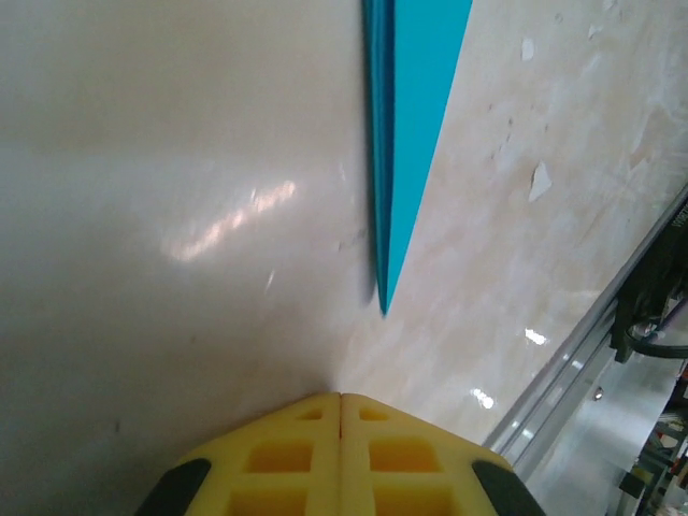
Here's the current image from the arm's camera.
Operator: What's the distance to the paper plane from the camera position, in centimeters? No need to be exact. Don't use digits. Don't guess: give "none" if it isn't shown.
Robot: Eight centimetres.
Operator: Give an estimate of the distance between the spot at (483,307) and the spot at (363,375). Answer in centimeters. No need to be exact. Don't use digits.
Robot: Five centimetres.
